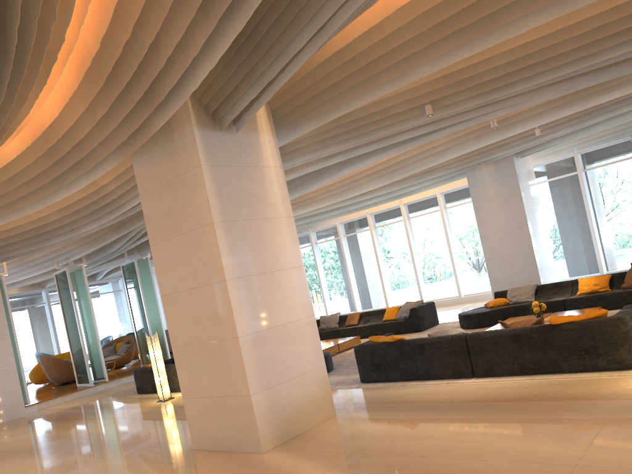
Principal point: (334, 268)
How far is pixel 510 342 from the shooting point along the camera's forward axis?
6632 millimetres

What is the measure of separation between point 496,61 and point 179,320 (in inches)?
193

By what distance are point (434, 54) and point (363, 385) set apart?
15.4ft

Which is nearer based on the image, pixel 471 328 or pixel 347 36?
pixel 347 36

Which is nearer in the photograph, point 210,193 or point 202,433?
point 210,193

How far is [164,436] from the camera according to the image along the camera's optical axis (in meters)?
7.62

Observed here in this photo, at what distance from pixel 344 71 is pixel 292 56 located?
125 cm

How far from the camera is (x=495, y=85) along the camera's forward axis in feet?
22.9

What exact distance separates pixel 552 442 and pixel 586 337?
2.07 metres

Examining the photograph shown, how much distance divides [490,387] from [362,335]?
7096 millimetres

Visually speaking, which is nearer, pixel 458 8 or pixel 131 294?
pixel 458 8

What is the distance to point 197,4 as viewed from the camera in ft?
12.3

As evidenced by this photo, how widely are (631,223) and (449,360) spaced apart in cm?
938

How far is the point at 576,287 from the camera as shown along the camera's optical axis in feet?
35.5

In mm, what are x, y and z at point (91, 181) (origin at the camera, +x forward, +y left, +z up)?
(6976, 3101, 1115)

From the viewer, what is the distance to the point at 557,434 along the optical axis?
4530 mm

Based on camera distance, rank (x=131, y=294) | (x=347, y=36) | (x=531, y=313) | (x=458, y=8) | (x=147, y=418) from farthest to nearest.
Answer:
1. (x=131, y=294)
2. (x=531, y=313)
3. (x=147, y=418)
4. (x=347, y=36)
5. (x=458, y=8)

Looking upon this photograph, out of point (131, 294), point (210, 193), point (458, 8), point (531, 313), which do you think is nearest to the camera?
point (458, 8)

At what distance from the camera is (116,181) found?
8.49 metres

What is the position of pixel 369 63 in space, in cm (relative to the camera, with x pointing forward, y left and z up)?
(578, -36, 217)

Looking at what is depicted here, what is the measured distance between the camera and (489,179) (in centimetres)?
1336

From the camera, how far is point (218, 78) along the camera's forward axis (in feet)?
17.8

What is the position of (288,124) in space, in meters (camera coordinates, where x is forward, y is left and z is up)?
(6.94, 0.59, 1.82)
